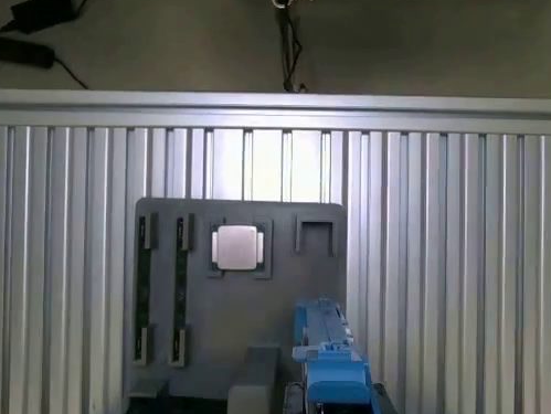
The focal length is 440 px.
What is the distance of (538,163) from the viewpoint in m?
0.43

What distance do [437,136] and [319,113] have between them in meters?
0.12

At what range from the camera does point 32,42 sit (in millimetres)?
1344

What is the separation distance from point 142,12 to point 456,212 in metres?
1.23

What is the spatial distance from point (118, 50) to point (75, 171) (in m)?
1.02

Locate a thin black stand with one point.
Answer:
(279,23)

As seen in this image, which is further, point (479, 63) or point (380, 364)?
point (479, 63)

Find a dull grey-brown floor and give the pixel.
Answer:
(444,34)

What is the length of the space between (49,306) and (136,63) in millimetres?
1049

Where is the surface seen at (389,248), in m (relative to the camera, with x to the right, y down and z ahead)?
(0.114, 0.042, 0.429)

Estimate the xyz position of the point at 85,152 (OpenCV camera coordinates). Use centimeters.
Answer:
(-19.0, -5.4, 44.9)

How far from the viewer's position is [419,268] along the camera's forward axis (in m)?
0.43

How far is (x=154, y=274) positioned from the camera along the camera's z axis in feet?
1.41

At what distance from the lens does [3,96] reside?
1.500 feet

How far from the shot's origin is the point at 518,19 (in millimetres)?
1293

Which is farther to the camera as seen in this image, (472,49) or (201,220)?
(472,49)

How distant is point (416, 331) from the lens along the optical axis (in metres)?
0.42

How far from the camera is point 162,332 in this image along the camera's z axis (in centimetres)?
42.4

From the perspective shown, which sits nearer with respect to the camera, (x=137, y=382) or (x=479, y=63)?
(x=137, y=382)
